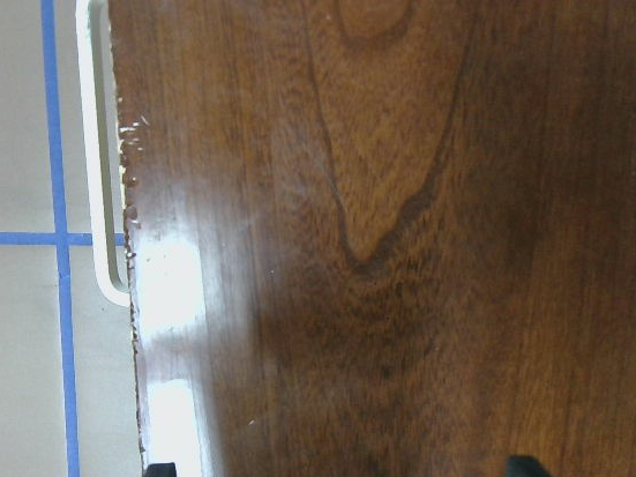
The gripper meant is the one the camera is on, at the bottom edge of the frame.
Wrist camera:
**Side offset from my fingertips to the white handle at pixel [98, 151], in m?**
0.117 metres left

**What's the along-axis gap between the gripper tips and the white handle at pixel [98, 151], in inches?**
5.2 inches

